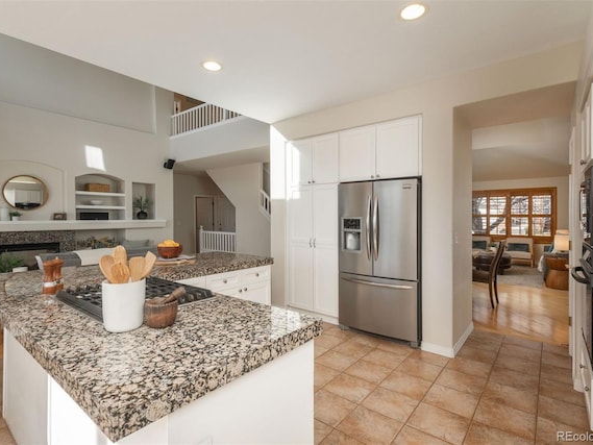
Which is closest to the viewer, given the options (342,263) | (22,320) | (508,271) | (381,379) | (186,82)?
(22,320)

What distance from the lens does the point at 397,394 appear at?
7.61 ft

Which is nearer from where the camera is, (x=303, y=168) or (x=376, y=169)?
(x=376, y=169)

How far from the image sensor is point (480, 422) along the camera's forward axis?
2.01m

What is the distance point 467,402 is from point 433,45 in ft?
8.55

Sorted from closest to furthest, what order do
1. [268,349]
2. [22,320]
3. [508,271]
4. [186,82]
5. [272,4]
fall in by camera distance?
[268,349]
[22,320]
[272,4]
[186,82]
[508,271]

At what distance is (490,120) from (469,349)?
2332 mm

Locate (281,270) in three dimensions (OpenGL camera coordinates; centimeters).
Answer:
(-20, -64, -423)

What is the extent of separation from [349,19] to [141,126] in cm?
680

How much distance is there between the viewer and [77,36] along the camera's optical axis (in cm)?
221

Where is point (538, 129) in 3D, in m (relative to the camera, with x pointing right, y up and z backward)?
(3.84, 1.47, -5.10)

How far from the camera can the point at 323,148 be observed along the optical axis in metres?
3.82

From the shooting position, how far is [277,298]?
4.31 m

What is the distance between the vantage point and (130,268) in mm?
1053

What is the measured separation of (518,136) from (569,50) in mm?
3354

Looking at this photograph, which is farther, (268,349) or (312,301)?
(312,301)

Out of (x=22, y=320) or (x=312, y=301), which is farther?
(x=312, y=301)

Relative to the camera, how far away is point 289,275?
4.16m

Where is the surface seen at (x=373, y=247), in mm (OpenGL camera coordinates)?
(799, -261, -3303)

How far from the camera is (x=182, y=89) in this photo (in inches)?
125

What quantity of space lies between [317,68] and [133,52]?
149 cm

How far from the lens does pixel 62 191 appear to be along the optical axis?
248 inches

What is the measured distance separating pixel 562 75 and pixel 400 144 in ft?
4.23
